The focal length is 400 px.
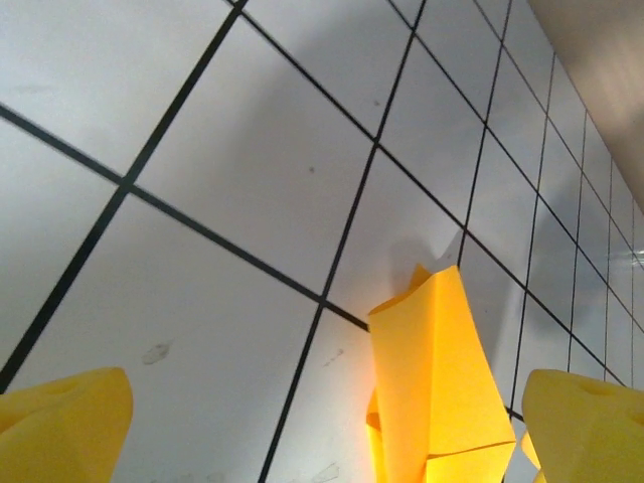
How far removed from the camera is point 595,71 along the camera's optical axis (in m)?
0.487

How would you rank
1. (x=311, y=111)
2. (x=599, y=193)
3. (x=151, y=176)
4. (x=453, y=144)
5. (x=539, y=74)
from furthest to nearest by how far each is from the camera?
(x=599, y=193) → (x=539, y=74) → (x=453, y=144) → (x=311, y=111) → (x=151, y=176)

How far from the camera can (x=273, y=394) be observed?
0.553ft

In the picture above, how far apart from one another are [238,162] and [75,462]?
4.88 inches

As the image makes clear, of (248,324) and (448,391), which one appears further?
(448,391)

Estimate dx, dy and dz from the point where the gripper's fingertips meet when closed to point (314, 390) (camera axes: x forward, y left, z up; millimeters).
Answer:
(89, 4, -33)

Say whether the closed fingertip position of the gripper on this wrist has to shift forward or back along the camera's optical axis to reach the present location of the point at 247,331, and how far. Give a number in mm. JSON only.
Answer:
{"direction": "forward", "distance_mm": 71}

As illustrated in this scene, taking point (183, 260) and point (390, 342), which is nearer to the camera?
point (183, 260)

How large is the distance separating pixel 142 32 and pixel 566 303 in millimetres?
411

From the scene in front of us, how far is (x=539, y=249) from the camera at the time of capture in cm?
36.0

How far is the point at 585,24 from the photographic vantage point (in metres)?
0.445

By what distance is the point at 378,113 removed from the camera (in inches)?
9.29

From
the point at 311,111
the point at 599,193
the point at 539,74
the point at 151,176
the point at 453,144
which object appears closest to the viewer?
the point at 151,176

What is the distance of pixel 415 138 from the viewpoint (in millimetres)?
256

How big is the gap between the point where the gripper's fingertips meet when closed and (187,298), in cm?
7.8

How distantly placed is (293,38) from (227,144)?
2.88 inches

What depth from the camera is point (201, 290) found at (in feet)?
0.506

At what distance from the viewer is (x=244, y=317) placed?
16.4 centimetres

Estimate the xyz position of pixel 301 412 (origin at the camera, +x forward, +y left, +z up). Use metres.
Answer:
(0.177, 0.008, -0.075)

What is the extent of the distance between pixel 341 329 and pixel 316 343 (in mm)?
17

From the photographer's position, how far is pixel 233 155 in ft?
0.559

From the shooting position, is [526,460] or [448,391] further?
[526,460]

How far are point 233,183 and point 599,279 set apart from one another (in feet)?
1.529

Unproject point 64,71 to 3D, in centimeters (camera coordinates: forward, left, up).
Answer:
(13.2, 8.6, 5.8)

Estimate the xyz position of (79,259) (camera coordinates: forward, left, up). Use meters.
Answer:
(0.129, 0.079, -0.005)

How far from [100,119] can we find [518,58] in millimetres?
386

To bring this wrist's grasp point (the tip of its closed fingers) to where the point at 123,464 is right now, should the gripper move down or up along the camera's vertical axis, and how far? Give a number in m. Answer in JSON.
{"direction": "down", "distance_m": 0.039}
